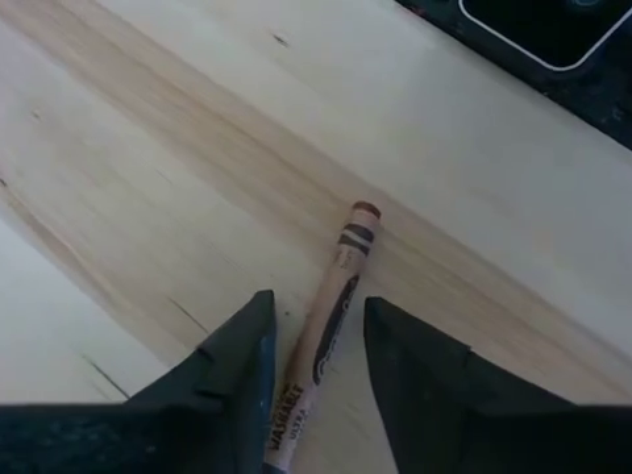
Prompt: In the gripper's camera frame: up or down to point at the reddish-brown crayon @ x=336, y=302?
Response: up

